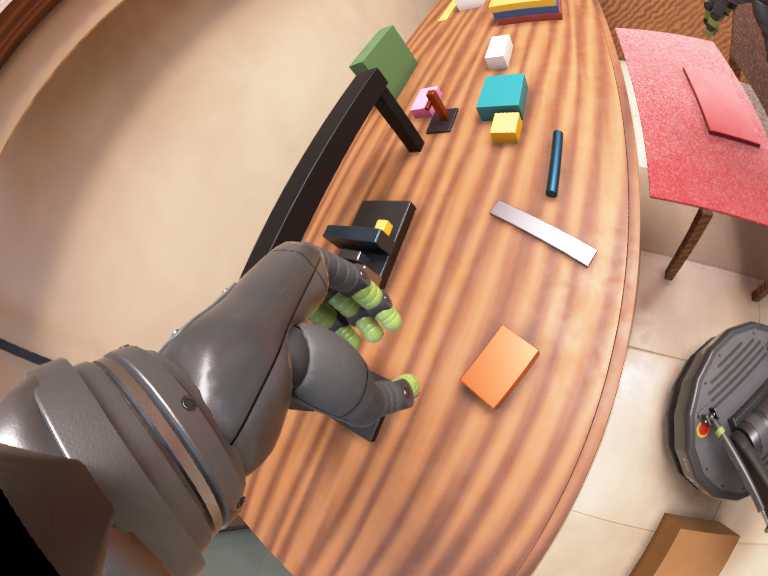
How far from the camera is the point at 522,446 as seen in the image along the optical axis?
316 mm

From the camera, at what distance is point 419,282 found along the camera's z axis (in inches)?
19.20

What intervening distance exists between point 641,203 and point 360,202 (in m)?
1.165

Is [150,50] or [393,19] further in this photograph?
[393,19]

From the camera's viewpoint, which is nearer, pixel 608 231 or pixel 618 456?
pixel 608 231

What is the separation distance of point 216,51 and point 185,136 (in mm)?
342

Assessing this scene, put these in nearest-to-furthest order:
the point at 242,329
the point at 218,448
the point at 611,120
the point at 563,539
the point at 218,448
the point at 242,329
the point at 611,120
the point at 563,539

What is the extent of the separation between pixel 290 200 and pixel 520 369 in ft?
1.207

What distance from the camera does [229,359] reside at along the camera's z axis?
71 millimetres

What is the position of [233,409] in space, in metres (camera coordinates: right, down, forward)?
(-0.037, 0.030, 0.065)

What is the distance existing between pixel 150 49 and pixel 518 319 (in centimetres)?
122.8

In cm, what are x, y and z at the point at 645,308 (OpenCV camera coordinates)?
(94.1, 7.4, 81.1)

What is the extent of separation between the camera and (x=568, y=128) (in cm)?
43.1

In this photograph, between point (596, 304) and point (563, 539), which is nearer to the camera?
point (596, 304)

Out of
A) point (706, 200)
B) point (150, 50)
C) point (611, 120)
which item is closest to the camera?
point (706, 200)

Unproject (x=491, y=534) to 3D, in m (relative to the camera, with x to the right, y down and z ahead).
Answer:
(0.138, 0.316, 0.284)

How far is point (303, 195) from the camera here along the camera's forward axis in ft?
1.293

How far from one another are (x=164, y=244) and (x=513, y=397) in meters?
1.007

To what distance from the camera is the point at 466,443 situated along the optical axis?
0.355 metres

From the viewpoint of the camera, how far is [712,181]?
246 mm

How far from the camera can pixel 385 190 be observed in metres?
0.614

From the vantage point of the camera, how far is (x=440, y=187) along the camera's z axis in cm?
53.8

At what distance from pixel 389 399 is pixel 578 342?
0.309 meters
